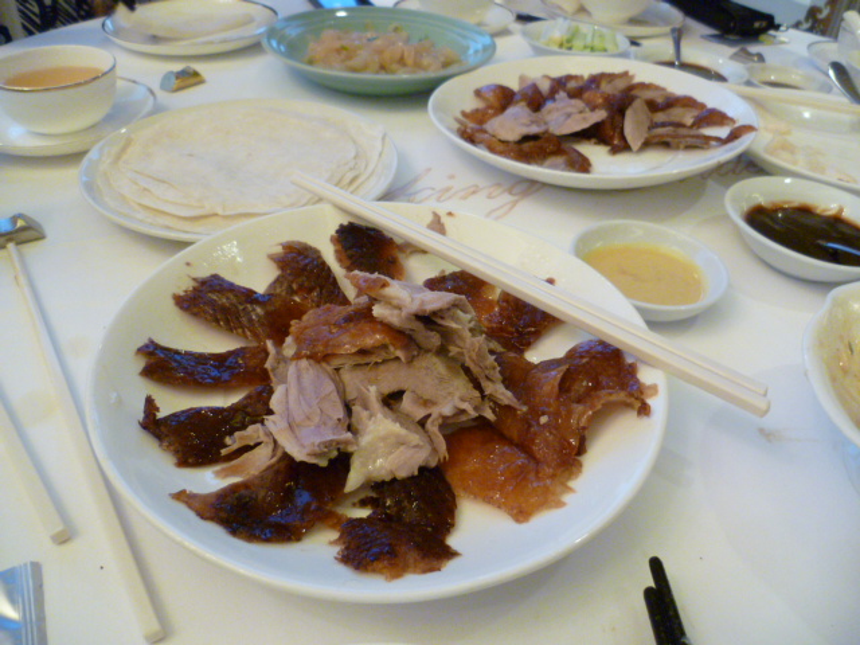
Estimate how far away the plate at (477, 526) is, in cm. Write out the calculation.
Opposite edges: (89, 400), (669, 400)
True size ~ 27.1 cm
Size in pixels = 669 - 89 = 580 px
Focal length ~ 690 px
Depth = focal length * true size / size in pixels = 690 * 27.1 / 580 = 32.2 cm
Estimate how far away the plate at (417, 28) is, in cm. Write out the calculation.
Opposite edges: (264, 46), (495, 46)
True size ~ 22.2 cm
Size in pixels = 495 - 264 = 231 px
Depth = focal length * true size / size in pixels = 690 * 22.2 / 231 = 66.3 cm
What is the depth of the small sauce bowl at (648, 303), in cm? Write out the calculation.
Opposite edges: (606, 221), (703, 312)
True size ~ 7.5 cm
Size in pixels = sqrt((703 - 606)**2 + (312 - 221)**2) = 133 px
Depth = focal length * true size / size in pixels = 690 * 7.5 / 133 = 38.9 cm
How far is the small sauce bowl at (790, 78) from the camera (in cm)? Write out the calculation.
Opposite edges: (747, 74), (830, 82)
True size ~ 7.8 cm
Size in pixels = sqrt((830 - 747)**2 + (82 - 74)**2) = 83 px
Depth = focal length * true size / size in pixels = 690 * 7.8 / 83 = 64.8 cm
